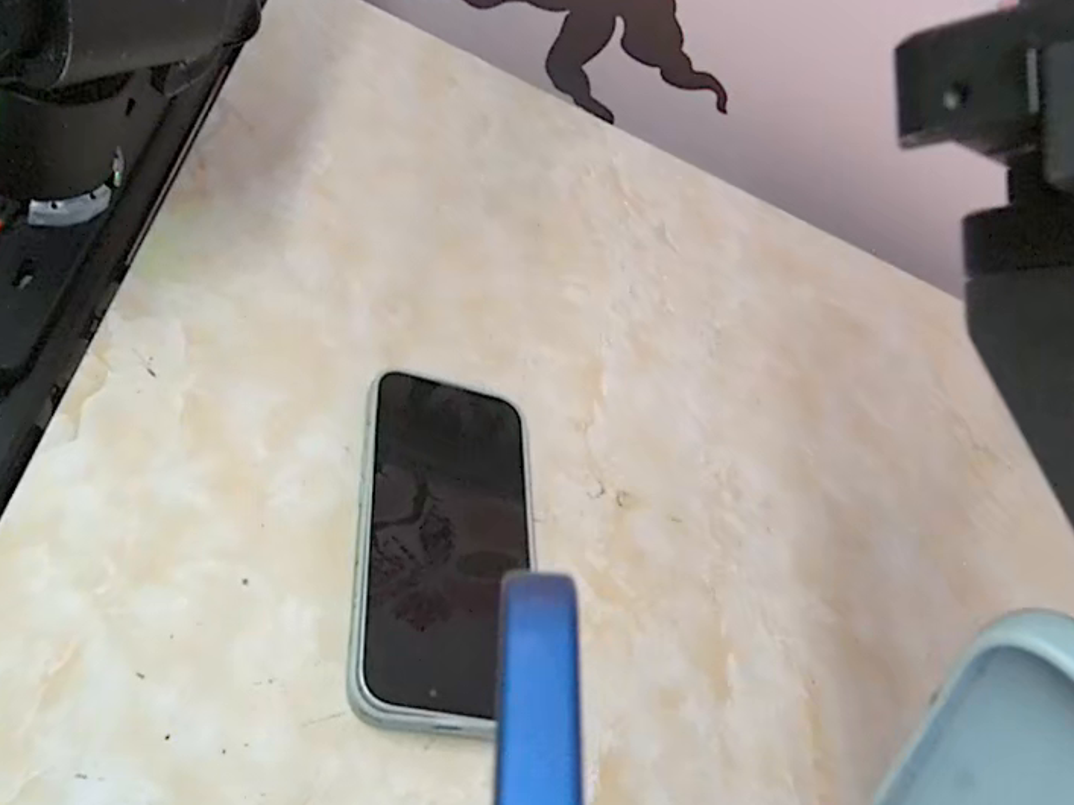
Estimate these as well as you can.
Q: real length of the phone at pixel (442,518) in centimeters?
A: Roughly 14.9 centimetres
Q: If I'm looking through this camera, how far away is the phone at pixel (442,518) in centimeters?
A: Roughly 42.1 centimetres
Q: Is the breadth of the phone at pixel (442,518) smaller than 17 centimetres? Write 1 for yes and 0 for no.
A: 1
